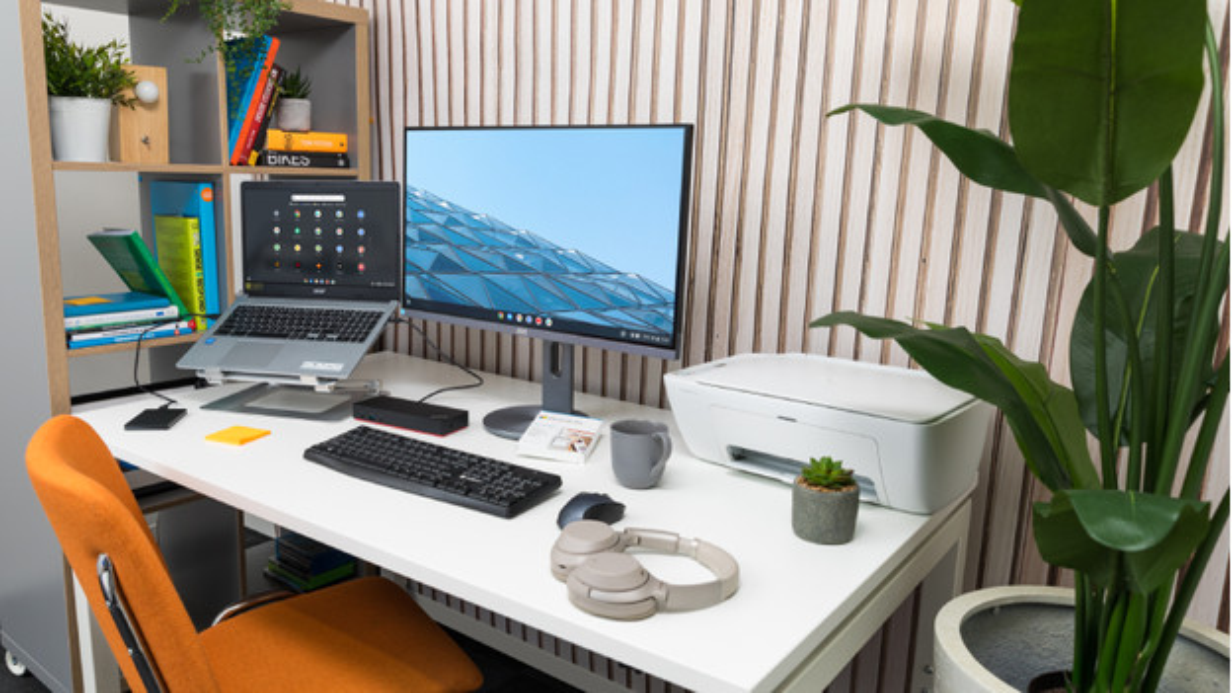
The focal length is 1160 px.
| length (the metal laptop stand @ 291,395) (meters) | 0.33 |
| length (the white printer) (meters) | 0.45 |
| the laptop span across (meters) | 0.32 |
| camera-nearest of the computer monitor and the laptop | computer monitor |
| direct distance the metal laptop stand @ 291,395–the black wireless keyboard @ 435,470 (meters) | 0.59 |
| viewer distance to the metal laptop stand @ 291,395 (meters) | 2.18 |
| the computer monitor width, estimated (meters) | 0.51 |
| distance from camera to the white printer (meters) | 1.61 |
